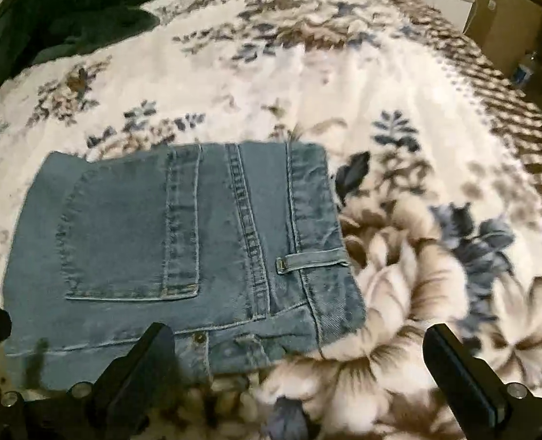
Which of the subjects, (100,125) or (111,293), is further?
(100,125)

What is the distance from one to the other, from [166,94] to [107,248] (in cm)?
8.8

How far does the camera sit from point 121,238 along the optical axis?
102 mm

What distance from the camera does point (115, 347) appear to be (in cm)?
8.3

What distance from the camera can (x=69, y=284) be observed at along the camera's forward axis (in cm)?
9.3

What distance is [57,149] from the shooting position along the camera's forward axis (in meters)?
0.134

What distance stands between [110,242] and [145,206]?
19 millimetres

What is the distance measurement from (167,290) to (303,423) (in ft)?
0.187

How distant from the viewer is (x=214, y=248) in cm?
9.6

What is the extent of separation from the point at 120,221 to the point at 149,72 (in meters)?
0.109

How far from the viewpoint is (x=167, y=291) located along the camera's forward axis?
90 millimetres

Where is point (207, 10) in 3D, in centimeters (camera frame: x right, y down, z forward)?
(-6.0, -18.3, 21.3)

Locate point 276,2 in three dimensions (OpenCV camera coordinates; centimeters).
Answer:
(0.0, -18.7, 20.9)

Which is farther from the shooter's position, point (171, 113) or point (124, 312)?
point (171, 113)

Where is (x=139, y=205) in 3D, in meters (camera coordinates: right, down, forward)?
(-0.050, -0.006, 0.107)

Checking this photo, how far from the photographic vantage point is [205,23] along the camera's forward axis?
0.195 metres

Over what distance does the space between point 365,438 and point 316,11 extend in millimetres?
256

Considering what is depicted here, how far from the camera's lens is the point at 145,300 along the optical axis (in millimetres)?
89

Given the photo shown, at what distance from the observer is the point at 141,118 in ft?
0.444

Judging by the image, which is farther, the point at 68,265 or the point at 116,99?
the point at 116,99

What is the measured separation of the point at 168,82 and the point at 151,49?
63 mm
